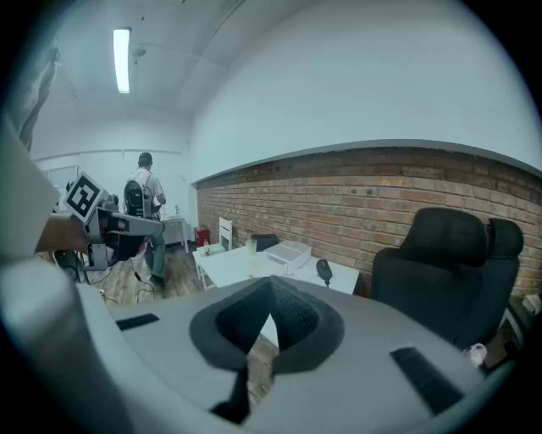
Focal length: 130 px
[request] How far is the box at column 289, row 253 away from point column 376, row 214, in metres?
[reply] Around 0.516 metres.
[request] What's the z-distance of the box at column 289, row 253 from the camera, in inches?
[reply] Maybe 27.7 inches.
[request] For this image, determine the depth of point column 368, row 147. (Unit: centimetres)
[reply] It's about 53.0 centimetres away.
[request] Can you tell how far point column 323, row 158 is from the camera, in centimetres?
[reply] I'd say 71.7 centimetres.
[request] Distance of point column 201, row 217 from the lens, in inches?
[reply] 97.2 inches.
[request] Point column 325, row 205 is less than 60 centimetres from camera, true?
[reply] no
